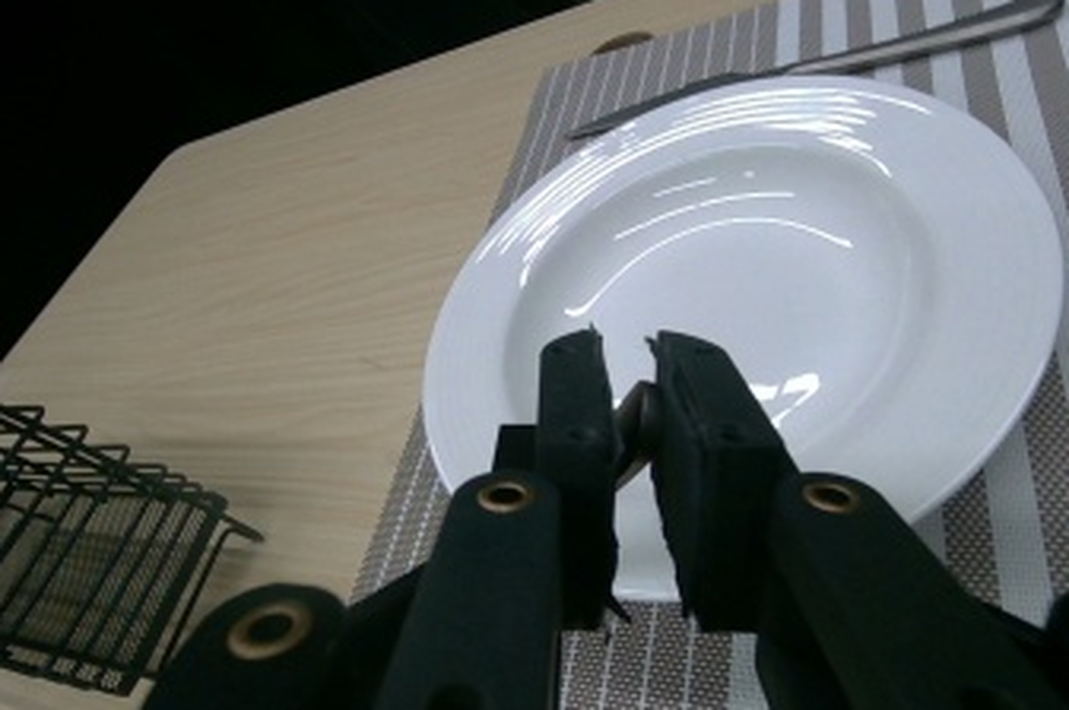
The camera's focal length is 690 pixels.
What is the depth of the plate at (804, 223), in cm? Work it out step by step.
Actual span ~ 21.1 cm
Edges: (463, 269), (1058, 311)
Span in the image = sqrt((1058 - 463)**2 + (311 - 269)**2) = 596 px
Depth = focal length * actual span / span in the image = 690 * 21.1 / 596 = 24.4 cm
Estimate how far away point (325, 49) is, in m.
1.649
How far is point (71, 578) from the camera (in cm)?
35.6
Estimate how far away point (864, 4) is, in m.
0.342
